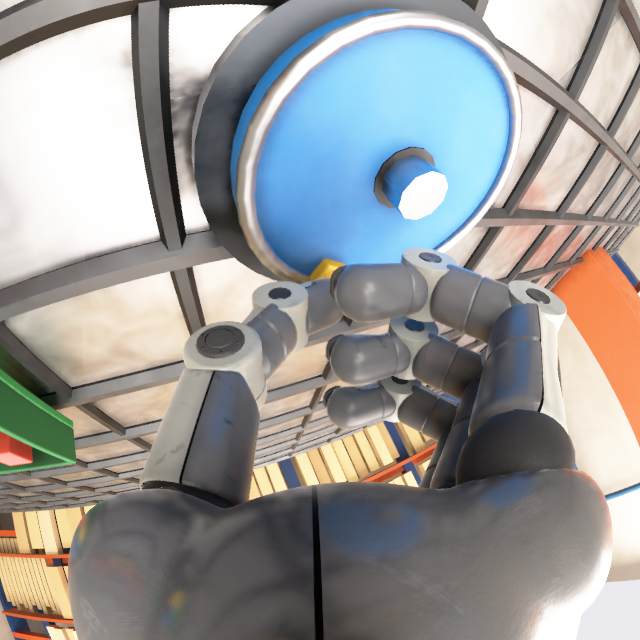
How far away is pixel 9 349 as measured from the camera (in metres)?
0.127

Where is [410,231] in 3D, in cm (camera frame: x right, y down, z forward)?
(5.3, -5.2, 16.8)

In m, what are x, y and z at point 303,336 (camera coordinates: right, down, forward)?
(-0.008, 0.008, 0.141)

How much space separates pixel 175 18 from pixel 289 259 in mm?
124

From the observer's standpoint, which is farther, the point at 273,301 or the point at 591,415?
the point at 591,415

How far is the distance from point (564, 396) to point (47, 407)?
3.505m

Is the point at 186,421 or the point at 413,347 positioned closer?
the point at 186,421

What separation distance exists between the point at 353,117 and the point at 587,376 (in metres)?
3.219

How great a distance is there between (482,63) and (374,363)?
13.9 centimetres

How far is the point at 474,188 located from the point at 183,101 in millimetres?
162

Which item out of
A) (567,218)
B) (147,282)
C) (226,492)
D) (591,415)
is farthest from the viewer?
(591,415)

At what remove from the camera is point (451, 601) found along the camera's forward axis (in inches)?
0.68

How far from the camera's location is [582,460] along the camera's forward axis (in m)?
2.068

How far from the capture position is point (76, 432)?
273 mm

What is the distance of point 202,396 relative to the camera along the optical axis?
81 mm

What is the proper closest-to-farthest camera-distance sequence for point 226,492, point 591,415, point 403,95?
point 226,492
point 403,95
point 591,415

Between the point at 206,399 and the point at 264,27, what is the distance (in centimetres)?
12.2

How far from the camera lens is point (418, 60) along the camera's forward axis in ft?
0.263

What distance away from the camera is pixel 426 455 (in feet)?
8.277

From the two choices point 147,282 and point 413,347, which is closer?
point 413,347

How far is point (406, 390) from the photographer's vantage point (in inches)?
5.18

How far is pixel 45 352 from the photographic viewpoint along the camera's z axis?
15.9 centimetres

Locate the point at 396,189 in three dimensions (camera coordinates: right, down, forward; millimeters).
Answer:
(33, -57, 121)
